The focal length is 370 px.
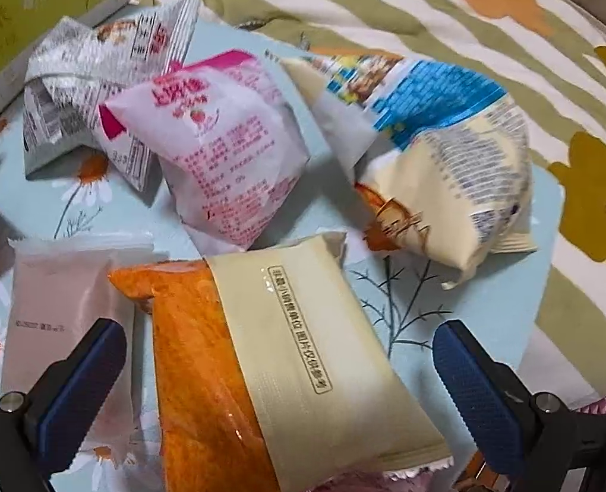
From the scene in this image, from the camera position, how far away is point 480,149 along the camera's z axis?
0.394ft

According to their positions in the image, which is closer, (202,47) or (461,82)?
(461,82)

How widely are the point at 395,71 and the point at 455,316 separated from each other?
0.116 metres

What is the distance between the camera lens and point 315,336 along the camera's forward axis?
102 millimetres

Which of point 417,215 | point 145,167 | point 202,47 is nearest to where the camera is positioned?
point 417,215

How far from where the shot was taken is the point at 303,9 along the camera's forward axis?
525mm

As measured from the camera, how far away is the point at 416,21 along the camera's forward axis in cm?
53.2

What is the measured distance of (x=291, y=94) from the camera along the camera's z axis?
222 millimetres

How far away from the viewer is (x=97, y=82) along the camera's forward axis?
14.9 centimetres

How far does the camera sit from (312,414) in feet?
0.285

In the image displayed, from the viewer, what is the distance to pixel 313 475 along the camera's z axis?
0.270 feet

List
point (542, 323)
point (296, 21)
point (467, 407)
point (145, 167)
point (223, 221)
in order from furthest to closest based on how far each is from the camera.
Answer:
point (296, 21), point (542, 323), point (145, 167), point (223, 221), point (467, 407)

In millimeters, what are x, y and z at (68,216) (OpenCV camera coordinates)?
(-138, -15, 183)

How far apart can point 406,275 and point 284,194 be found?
72mm

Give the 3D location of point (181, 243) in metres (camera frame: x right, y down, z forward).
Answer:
(-0.062, -0.001, 0.180)

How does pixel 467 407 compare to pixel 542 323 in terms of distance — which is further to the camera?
pixel 542 323

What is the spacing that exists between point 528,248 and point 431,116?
0.325 ft

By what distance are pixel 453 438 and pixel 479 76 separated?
15.8 cm

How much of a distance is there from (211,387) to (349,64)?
0.123 m

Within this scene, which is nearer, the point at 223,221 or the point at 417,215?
the point at 417,215

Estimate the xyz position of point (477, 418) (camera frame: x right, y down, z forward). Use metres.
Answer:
(0.046, 0.045, 0.080)

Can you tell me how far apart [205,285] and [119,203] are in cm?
11.4

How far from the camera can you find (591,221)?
38.9 centimetres
